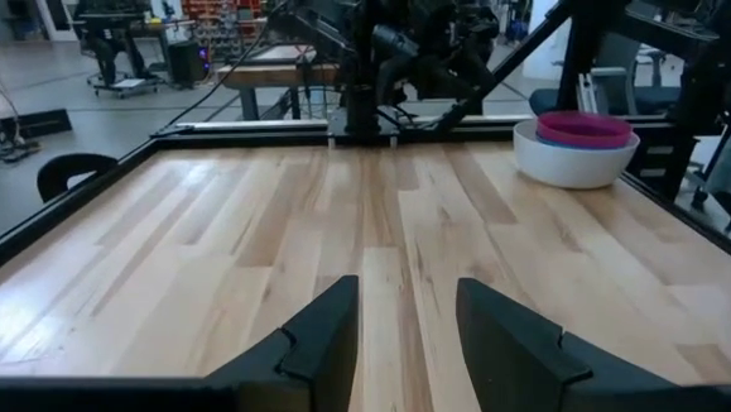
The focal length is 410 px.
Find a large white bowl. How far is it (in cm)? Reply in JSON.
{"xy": [568, 168], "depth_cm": 52.9}
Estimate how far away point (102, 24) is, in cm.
377.2
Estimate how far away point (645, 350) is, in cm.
28.7
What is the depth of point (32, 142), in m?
2.94
